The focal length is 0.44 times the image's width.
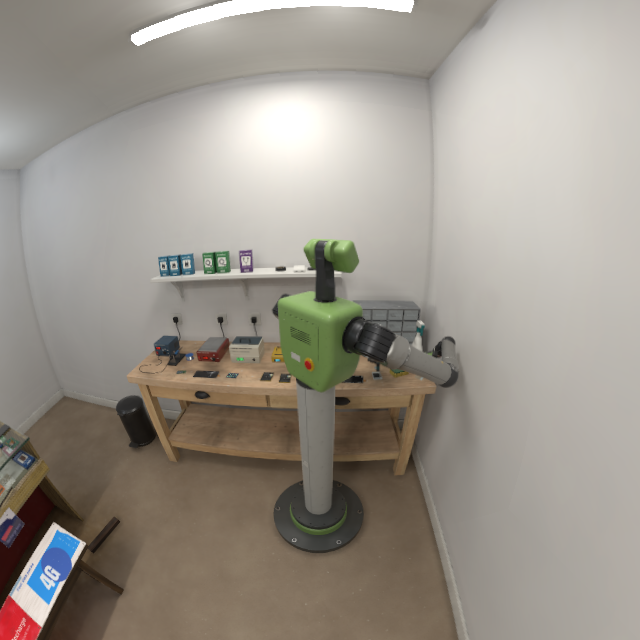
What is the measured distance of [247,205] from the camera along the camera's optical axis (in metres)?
1.559

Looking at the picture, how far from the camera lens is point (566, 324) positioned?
0.550 metres

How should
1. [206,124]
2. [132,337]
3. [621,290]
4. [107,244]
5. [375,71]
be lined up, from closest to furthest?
1. [621,290]
2. [375,71]
3. [206,124]
4. [107,244]
5. [132,337]

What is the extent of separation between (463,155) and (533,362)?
0.989m

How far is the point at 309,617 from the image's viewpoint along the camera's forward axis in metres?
0.783

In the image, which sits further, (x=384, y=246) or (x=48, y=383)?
(x=48, y=383)

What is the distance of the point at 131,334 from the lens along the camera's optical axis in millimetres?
1901

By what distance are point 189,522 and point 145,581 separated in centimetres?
50.8

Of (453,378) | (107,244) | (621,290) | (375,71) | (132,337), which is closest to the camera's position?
(621,290)

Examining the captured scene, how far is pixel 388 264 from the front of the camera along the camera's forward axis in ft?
5.475

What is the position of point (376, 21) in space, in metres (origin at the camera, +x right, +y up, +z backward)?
(0.253, 1.334, -0.708)

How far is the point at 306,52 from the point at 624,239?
1623 mm

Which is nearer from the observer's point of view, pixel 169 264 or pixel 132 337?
pixel 169 264

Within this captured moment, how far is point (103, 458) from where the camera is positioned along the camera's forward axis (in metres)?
1.589

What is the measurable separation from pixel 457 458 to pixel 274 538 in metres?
1.103

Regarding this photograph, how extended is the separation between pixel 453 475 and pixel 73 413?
3381 mm

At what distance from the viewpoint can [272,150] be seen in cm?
143.5

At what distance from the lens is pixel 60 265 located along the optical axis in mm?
1693

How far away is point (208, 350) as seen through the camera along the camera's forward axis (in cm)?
158.1

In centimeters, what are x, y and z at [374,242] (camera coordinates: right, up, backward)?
(33.0, 47.0, -162.3)

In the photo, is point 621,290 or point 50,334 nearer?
point 621,290

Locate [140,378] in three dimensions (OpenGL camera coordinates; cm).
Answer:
(-106.7, -34.8, -139.5)

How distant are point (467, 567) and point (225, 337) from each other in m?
1.915
